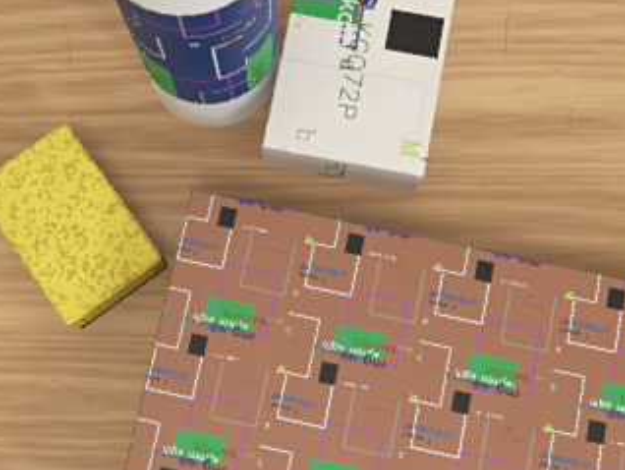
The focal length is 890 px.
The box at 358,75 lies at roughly 0.478 m from the camera.
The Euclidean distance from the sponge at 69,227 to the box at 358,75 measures 0.175 m.
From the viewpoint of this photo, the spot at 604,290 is 0.442 m away.
